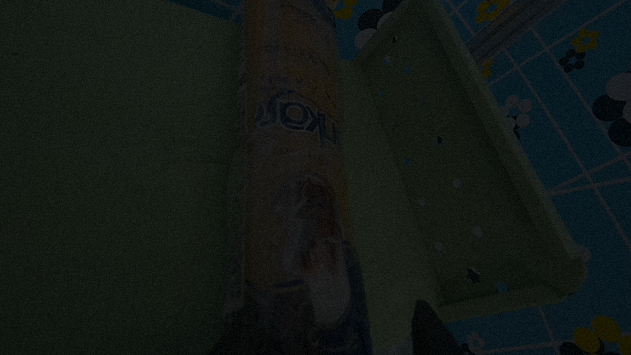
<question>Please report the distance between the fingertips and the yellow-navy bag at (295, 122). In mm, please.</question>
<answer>68</answer>
